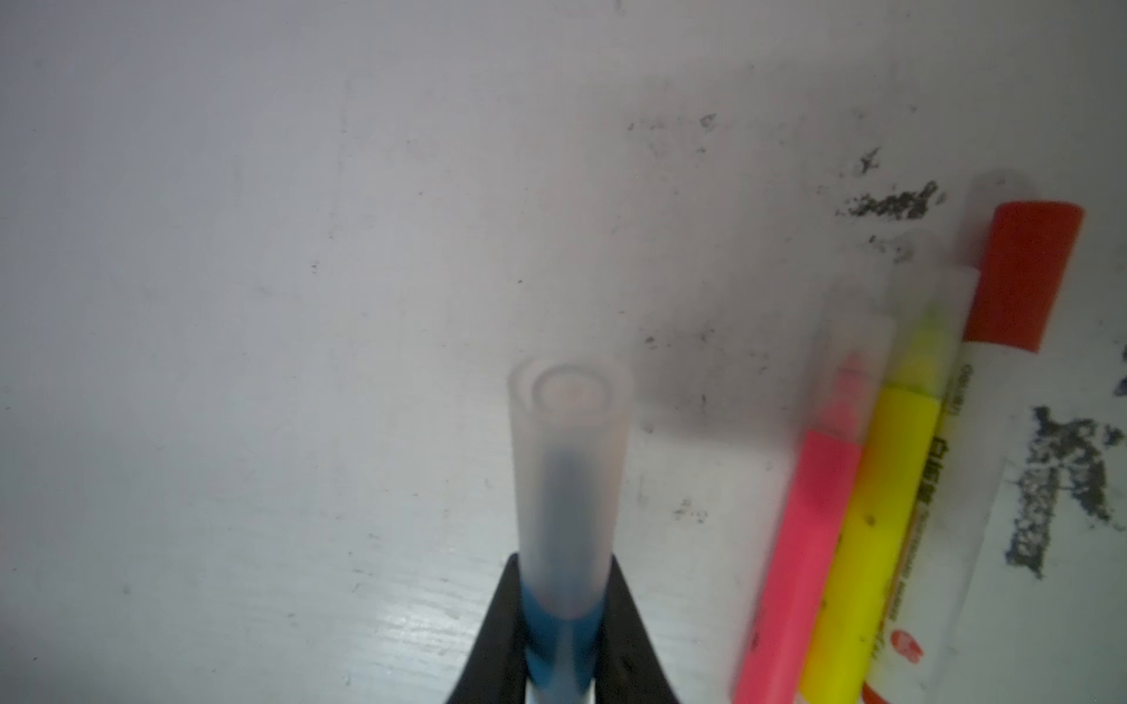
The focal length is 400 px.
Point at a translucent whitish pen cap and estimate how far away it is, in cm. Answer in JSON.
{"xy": [859, 331], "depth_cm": 12.4}
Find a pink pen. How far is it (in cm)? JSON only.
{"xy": [819, 487], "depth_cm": 11.8}
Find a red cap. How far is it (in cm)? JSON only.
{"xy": [1023, 228], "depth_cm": 10.8}
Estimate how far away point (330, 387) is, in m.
0.161
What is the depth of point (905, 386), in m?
0.116
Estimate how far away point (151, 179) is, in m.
0.179
